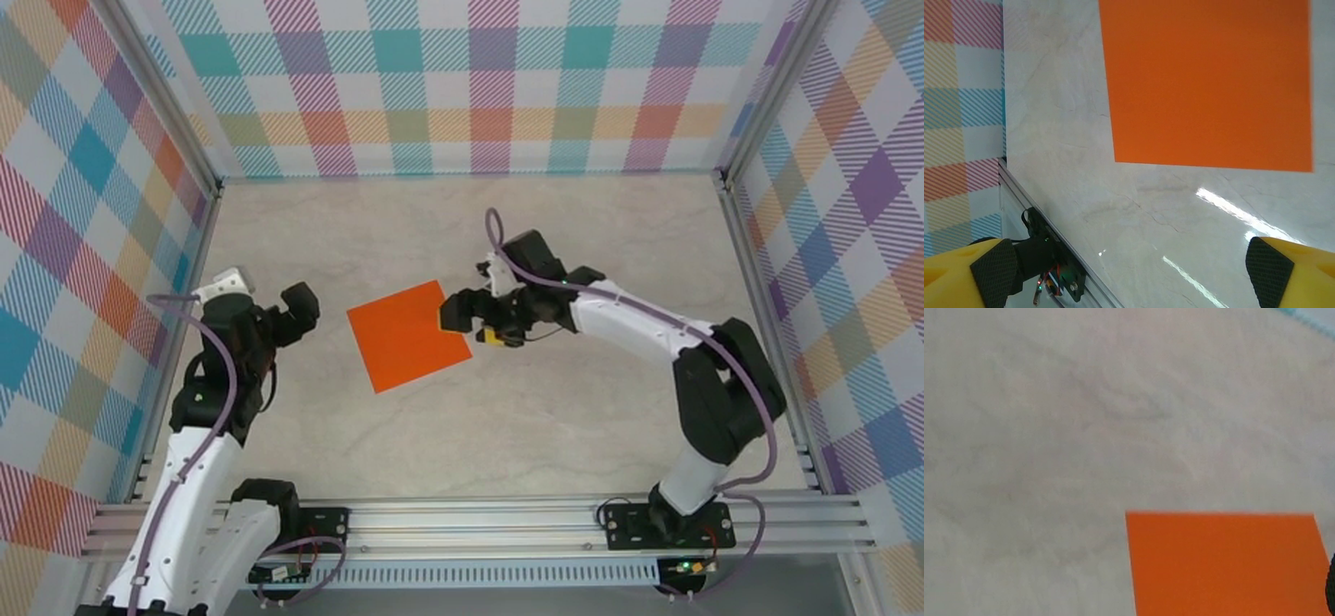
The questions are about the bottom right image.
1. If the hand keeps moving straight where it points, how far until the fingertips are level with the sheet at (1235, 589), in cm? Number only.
16.9
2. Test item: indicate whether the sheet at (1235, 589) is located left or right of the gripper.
right
